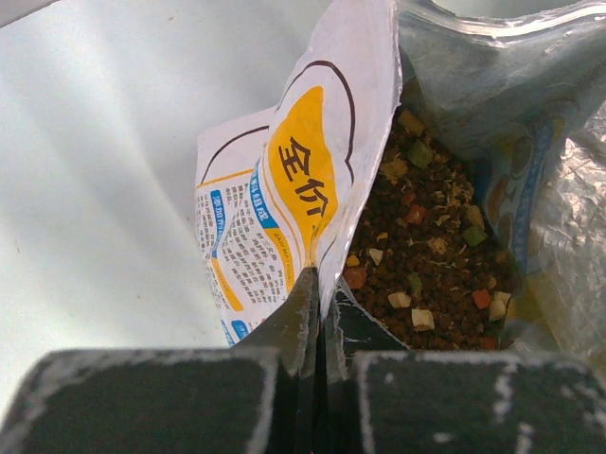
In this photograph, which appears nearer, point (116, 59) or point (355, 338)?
point (355, 338)

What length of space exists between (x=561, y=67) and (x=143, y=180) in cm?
34.1

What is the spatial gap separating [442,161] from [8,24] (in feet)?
1.292

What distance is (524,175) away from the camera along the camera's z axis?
217 millimetres

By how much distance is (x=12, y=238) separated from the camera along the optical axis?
1.252 ft

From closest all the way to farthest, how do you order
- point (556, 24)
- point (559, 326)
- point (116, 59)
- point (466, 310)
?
point (556, 24)
point (559, 326)
point (466, 310)
point (116, 59)

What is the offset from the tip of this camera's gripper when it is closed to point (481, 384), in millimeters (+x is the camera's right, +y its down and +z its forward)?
(7, -5, -118)

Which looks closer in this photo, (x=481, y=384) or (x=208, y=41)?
(x=481, y=384)

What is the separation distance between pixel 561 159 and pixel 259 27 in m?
0.303

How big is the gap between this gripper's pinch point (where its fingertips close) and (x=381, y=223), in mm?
147

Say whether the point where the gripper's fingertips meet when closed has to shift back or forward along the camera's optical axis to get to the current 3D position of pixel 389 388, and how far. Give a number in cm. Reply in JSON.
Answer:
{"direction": "back", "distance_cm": 11.7}

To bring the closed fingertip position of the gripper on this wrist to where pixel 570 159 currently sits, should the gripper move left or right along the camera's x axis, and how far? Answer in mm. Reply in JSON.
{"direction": "right", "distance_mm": 117}

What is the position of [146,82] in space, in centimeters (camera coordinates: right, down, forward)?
(-14.3, -13.3, 38.3)

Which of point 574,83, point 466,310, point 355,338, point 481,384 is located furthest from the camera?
point 466,310

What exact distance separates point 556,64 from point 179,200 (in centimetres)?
32.1

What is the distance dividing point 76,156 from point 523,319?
387mm

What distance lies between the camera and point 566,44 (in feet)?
0.475

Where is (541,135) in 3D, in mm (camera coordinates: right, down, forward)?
(124, -48, 203)

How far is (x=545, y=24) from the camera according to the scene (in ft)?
0.446

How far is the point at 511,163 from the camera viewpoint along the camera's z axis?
0.776 ft

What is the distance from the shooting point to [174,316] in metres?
0.394

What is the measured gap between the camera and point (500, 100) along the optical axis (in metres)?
0.189

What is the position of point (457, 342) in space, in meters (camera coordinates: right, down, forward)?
(0.102, 0.077, 0.262)

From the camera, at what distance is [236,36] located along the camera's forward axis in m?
0.386

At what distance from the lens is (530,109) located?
0.196 meters

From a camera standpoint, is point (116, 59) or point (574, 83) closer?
point (574, 83)

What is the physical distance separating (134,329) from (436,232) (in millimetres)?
291
